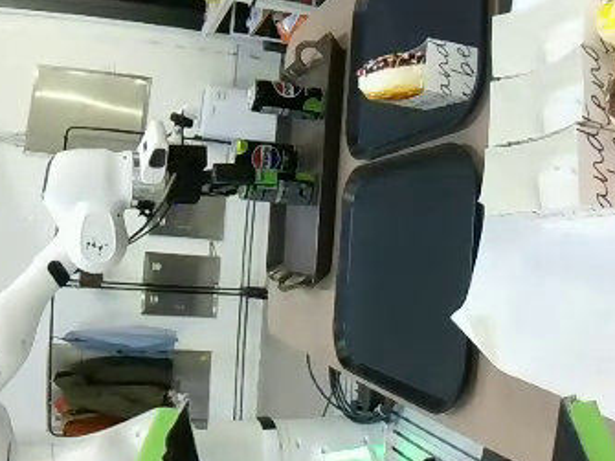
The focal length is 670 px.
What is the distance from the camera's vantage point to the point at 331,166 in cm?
91.6

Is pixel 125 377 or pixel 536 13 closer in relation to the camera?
pixel 536 13

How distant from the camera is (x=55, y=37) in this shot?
340.8 cm

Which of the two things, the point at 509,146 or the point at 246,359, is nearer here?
the point at 509,146

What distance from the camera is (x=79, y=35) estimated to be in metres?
3.435

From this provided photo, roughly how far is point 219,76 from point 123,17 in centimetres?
63.4

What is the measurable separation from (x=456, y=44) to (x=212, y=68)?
315.2 cm

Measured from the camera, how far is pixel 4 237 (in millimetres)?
3355

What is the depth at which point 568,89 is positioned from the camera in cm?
41.7

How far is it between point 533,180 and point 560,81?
0.071 m

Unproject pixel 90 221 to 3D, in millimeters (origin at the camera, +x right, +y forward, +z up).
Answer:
(-299, 893, 13)

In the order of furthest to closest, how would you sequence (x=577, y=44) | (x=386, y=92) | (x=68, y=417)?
(x=68, y=417) > (x=386, y=92) > (x=577, y=44)

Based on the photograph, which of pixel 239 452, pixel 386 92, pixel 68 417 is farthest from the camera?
pixel 68 417

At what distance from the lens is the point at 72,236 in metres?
0.905

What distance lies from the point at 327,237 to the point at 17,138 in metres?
2.961

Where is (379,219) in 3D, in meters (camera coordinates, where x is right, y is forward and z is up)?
(0.081, 0.761, 0.013)

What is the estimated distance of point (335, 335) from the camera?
85.6 centimetres

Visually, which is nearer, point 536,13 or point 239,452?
point 536,13

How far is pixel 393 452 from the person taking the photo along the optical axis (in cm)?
94.4

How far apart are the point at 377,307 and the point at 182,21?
3.162 m

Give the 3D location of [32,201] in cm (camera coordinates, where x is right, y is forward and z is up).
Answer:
(-147.6, 338.6, 15.8)

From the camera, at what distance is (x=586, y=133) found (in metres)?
0.393

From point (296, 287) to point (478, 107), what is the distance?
50.1 centimetres
